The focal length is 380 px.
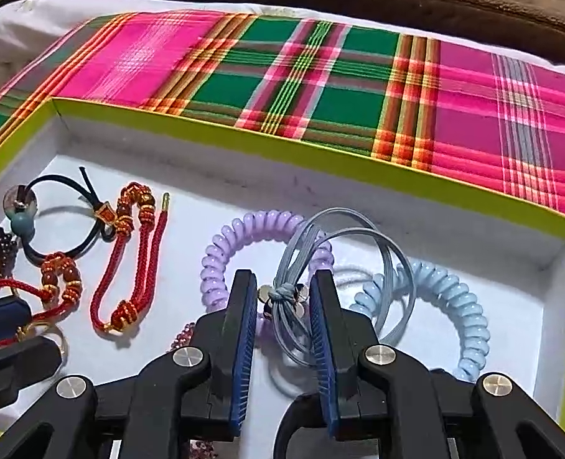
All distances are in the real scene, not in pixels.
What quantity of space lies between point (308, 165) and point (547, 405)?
13.0cm

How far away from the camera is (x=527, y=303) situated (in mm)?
131

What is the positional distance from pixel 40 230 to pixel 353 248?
15.4 cm

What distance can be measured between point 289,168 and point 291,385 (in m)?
0.084

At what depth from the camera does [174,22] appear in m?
0.278

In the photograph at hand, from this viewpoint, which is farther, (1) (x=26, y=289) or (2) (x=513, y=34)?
(2) (x=513, y=34)

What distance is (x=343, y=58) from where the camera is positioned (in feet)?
0.749

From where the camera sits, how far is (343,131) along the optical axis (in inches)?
7.57

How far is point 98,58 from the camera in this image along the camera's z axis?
266mm

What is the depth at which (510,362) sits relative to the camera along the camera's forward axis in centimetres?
11.9

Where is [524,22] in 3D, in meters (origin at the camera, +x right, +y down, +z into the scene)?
(0.244, -0.198, 0.284)

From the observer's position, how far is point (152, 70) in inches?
9.57

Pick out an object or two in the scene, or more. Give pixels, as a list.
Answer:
- purple spiral tie [233,248]
- grey-blue hair tie [345,242]

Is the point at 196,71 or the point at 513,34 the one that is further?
the point at 513,34

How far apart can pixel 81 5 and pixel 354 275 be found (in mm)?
543

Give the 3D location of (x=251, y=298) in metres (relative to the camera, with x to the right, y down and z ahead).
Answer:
(-0.009, 0.020, 0.107)

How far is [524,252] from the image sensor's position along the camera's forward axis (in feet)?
0.427
